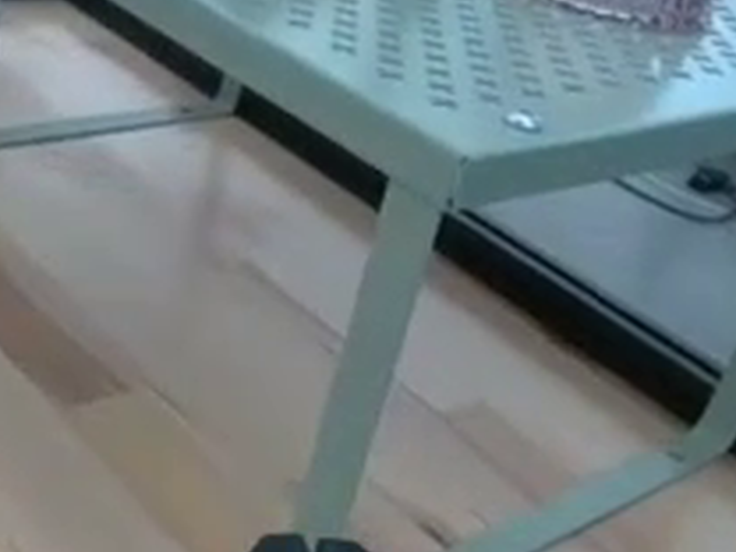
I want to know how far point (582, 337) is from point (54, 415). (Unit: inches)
I get 9.3 inches.
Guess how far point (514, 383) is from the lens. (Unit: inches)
About 18.3 inches from the camera.
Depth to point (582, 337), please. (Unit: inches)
19.9 inches.
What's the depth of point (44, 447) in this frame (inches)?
It's roughly 14.0 inches from the lens.
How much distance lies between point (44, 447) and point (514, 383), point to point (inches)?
Straight line: 7.7 inches.
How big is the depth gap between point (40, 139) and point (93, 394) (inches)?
6.3 inches more distance.
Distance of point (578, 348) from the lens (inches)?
I'd estimate 19.9 inches.
